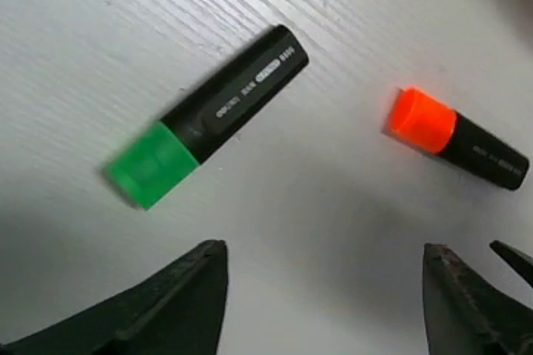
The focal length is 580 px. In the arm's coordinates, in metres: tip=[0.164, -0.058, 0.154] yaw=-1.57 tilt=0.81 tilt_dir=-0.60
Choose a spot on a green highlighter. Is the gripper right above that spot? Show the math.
Green highlighter: pixel (180, 143)
Going straight down, the gripper lands at: (186, 165)
Gap right in the image ≈ -0.002 m
Gap up in the image ≈ 0.011 m
Image right, in the arm's axes = (cos(yaw), sin(yaw)) = (cos(-1.57), sin(-1.57)) = (0.001, -1.000)
Image up, in the arm's axes = (-sin(yaw), cos(yaw)) = (1.000, 0.001)
Move = gap right · image right + gap up · image up = -0.002 · (0.001, -1.000) + 0.011 · (1.000, 0.001) = (0.011, 0.002) m
Target = tip + move = (0.164, -0.058) + (0.011, 0.002) = (0.175, -0.056) m
Length of the move = √(0.011² + 0.002²) = 0.011 m
Lined up (within 0.02 m)? 0.011 < 0.02, so yes
